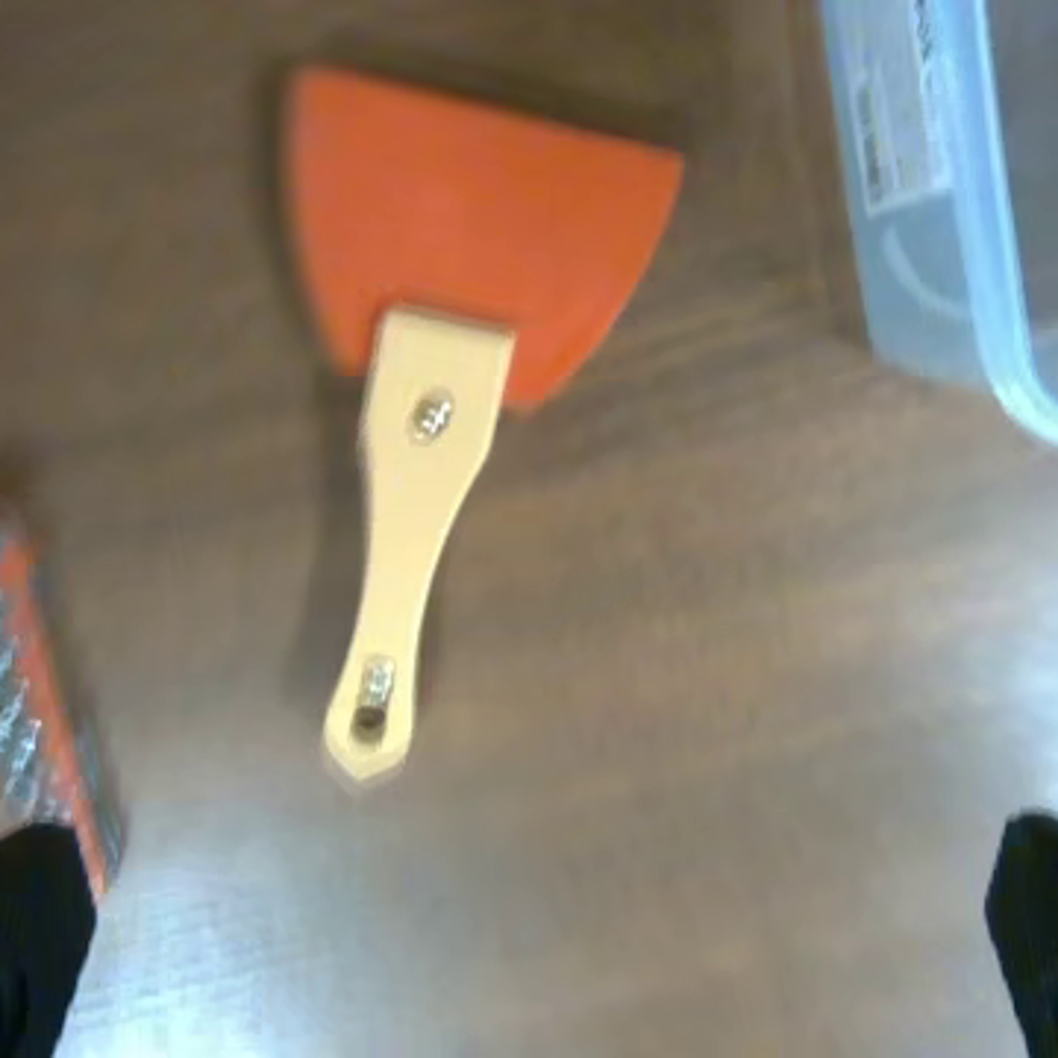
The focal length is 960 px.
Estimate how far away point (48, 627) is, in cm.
27.6
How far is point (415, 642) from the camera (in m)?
0.265
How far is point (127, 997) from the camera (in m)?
0.302
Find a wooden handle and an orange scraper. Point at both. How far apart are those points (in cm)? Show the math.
Wooden handle: pixel (442, 357), depth ~ 24.6 cm
Orange scraper: pixel (474, 210), depth ~ 24.1 cm
Gap in the image plane ~ 3.7 cm
Depth gap = 24.6 - 24.1 = 0.5 cm
Total distance = sqrt(gap in the image plane**2 + depth gap**2) = sqrt(3.7**2 + 0.5**2) = 3.7 cm
